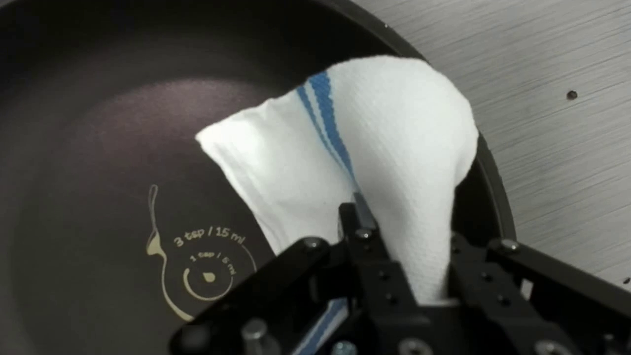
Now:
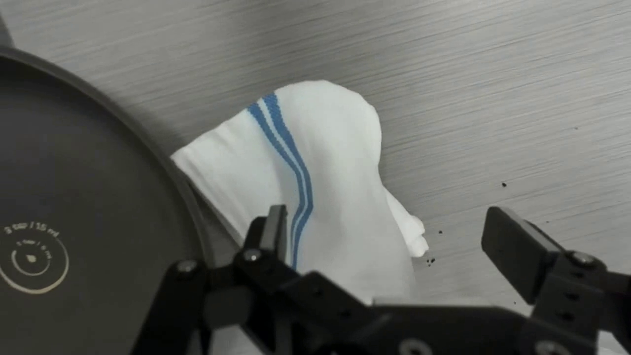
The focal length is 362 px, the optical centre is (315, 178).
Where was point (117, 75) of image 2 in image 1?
hidden
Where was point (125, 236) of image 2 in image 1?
hidden
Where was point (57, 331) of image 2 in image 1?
out of view
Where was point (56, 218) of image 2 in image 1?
[242, 219]
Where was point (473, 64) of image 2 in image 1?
out of view
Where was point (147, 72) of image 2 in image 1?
hidden
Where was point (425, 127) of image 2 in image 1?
out of view
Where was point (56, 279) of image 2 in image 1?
hidden
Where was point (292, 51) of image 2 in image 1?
out of view
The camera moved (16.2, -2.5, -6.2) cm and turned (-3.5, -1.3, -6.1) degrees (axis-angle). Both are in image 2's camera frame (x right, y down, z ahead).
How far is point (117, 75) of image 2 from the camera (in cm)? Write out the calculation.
In image 1: hidden, so can't triangulate
Depth ≈ 26.5 cm
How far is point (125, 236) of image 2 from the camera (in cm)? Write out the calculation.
In image 1: hidden, so can't triangulate
Depth ≈ 28.8 cm
